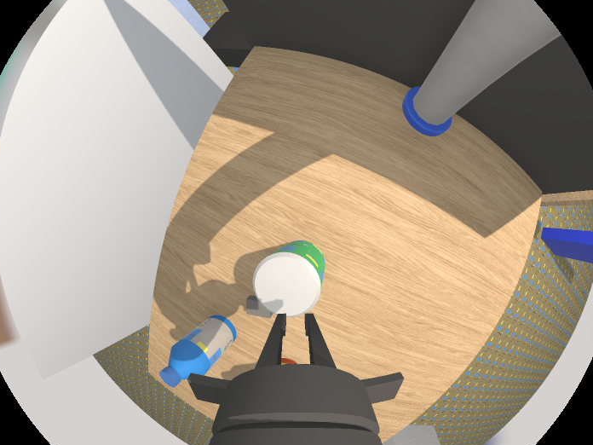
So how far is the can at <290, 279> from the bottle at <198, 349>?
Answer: 19.2 cm
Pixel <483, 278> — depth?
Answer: 25.2 cm
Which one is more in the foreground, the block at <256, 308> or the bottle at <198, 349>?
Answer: the bottle
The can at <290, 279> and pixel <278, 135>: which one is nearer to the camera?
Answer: the can at <290, 279>
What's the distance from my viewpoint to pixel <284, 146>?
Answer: 31.0 cm
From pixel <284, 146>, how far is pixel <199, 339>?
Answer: 33.4 cm
